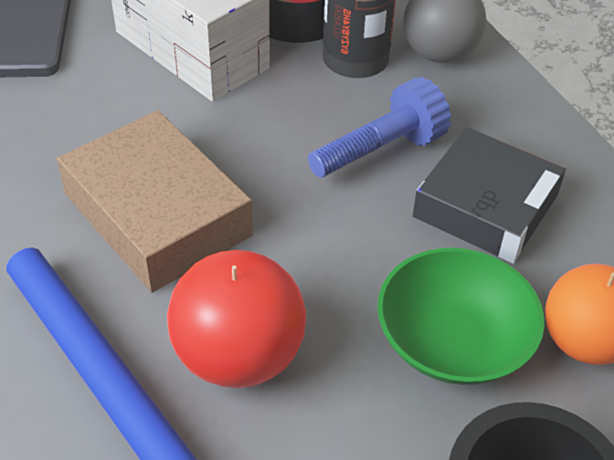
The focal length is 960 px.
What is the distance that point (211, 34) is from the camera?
704 mm

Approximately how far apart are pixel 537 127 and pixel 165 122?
28.5 cm

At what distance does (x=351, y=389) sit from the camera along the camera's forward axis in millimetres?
579

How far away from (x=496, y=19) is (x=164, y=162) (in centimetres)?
182.8

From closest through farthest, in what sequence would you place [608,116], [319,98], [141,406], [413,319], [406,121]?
[141,406] → [413,319] → [406,121] → [319,98] → [608,116]

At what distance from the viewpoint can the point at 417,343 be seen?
23.51 inches

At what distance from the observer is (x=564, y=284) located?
57.6cm

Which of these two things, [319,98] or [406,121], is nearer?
[406,121]

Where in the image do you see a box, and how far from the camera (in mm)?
(488, 193), 652 mm

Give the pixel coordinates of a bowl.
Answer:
[460, 316]

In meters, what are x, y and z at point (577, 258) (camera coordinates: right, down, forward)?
(0.185, 0.020, 0.652)

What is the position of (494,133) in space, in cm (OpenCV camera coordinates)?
(14.4, -7.4, 73.4)

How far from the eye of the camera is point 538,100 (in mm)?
761

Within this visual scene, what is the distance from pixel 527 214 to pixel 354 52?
206 mm

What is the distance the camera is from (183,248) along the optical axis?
0.616m

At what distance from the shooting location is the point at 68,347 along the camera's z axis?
1.872 feet

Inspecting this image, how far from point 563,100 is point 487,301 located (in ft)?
0.745

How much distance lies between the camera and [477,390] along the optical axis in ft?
1.903

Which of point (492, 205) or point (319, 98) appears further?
point (319, 98)

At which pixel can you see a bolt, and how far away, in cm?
(406,120), 69.6 cm
